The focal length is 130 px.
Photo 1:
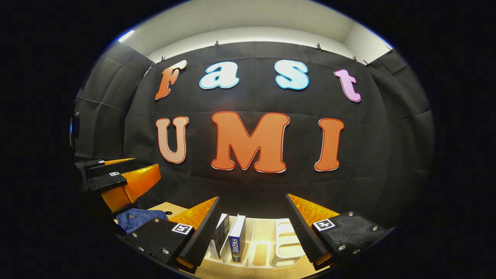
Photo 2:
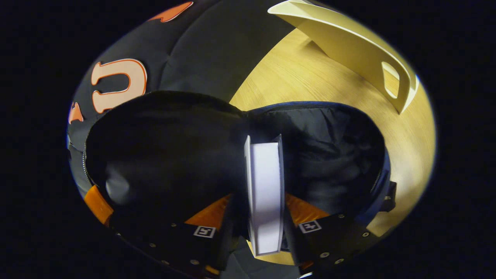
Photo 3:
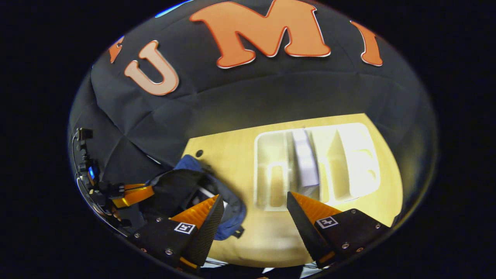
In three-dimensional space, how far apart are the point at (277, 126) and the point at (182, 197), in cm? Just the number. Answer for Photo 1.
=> 73.8
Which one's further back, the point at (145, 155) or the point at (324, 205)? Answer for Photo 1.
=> point at (145, 155)
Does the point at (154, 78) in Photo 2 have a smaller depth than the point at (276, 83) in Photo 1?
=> Yep
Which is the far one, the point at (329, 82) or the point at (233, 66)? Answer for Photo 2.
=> point at (233, 66)
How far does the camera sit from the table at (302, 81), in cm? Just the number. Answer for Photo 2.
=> 25.1
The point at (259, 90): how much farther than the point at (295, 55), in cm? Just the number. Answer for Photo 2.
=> 12.0
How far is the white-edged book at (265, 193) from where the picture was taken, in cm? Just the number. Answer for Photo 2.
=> 10.1
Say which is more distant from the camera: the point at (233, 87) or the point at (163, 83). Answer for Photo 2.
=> point at (233, 87)
